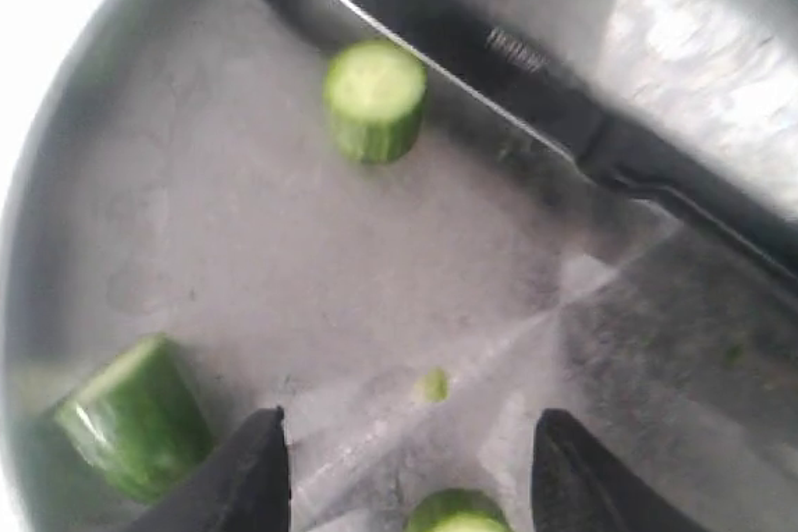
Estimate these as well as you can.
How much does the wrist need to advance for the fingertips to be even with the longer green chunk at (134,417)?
15mm
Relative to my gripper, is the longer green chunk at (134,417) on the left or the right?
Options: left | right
left
